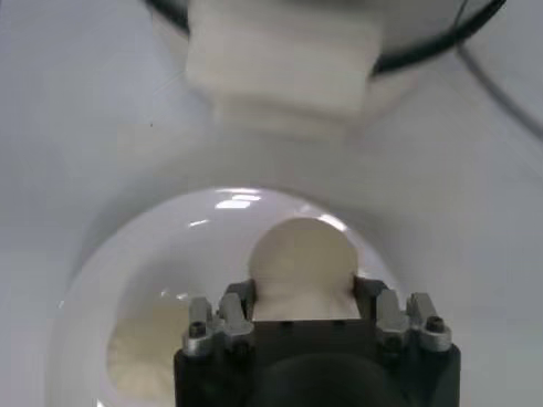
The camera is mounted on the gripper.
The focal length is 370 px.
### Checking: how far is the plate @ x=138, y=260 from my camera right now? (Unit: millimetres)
322 millimeters

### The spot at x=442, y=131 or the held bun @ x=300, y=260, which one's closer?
the held bun @ x=300, y=260

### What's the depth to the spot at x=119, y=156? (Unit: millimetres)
352 millimeters

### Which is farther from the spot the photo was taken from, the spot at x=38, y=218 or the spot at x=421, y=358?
the spot at x=38, y=218

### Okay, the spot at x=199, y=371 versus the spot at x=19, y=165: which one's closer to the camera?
the spot at x=199, y=371

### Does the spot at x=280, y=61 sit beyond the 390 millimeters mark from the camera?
no

